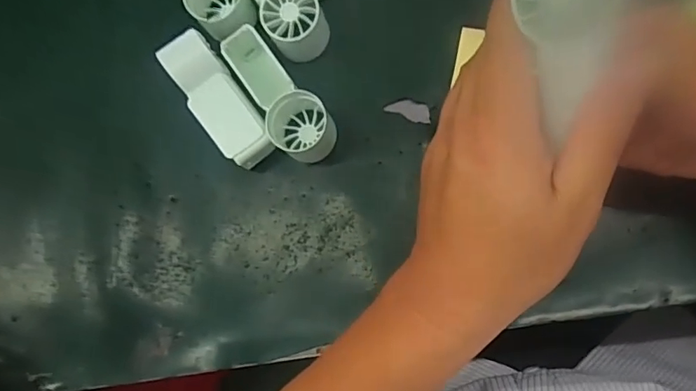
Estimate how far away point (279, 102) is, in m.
0.334
